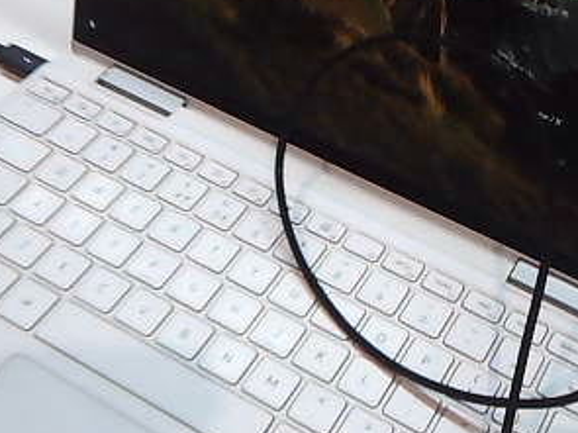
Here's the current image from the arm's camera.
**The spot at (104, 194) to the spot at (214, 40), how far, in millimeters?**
around 81 millimeters

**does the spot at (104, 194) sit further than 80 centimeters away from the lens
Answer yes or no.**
no

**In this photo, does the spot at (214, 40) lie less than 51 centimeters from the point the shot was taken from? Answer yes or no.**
yes

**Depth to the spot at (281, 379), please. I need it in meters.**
around 0.320 meters

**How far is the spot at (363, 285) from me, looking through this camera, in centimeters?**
around 34.4 centimeters

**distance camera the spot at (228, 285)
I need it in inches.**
around 13.7 inches

